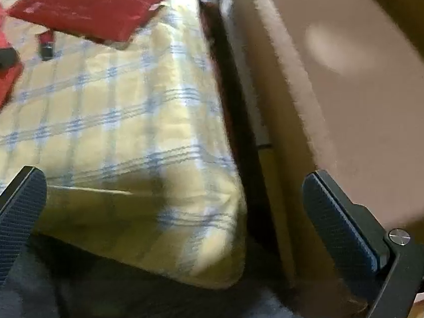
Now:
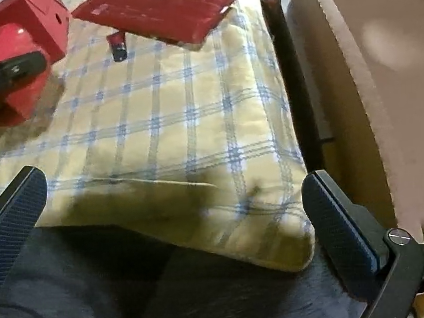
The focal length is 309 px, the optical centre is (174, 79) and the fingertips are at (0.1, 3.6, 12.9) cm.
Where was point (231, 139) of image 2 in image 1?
[151, 144]
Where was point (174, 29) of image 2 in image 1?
[102, 28]
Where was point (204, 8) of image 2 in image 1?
[134, 6]
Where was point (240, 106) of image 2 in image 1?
[162, 108]
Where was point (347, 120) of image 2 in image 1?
[281, 125]
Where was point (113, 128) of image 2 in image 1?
[33, 130]
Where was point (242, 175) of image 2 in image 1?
[163, 183]
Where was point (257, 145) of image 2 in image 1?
[179, 150]
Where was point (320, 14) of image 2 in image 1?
[253, 11]
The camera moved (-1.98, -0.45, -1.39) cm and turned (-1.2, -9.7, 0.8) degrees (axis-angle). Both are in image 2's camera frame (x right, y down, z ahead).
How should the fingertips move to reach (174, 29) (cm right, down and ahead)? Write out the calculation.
Match in image 1: (102, 28)
Lens distortion: too large to triangulate
Estimated depth ≈ 29.1 cm
Right of the camera = (x - centre x) · depth / focal length = (174 - 174) · 29.1 / 309 = 0.0 cm
Down from the camera = (y - centre y) · depth / focal length = (29 - 79) · 29.1 / 309 = -4.7 cm
From the fingertips = (right, down, depth) - fingertips = (0.0, -4.7, 29.1) - (0.1, 3.6, 12.9) = (-0.1, -8.3, 16.2) cm
If I closed now, would that point be between the fingertips? no
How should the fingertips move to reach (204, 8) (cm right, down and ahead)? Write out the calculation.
Match in image 1: (134, 6)
Lens distortion: too large to triangulate
Estimated depth ≈ 29.0 cm
Right of the camera = (x - centre x) · depth / focal length = (204 - 174) · 29.0 / 309 = 2.8 cm
Down from the camera = (y - centre y) · depth / focal length = (8 - 79) · 29.0 / 309 = -6.7 cm
From the fingertips = (right, down, depth) - fingertips = (2.8, -6.7, 29.0) - (0.1, 3.6, 12.9) = (2.7, -10.3, 16.1) cm
If I closed now, would that point be between the fingertips? no
